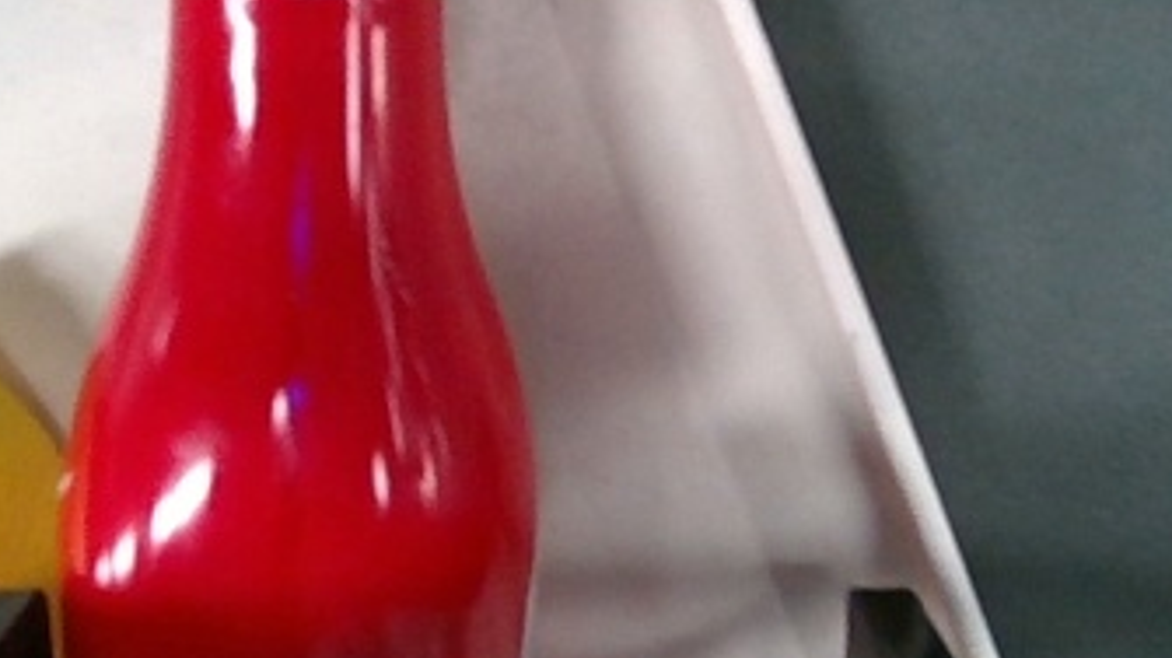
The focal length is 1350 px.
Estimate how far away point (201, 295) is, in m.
0.127
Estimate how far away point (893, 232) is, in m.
0.154
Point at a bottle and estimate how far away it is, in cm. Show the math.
Position in the image: (299, 502)
Opposite edges: (89, 370), (512, 370)
Span in pixels = 512 - 89 = 423 px
True span ~ 4.2 cm
Depth = focal length * true span / span in pixels = 1350 * 4.2 / 423 = 13.4 cm
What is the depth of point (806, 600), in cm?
16.1
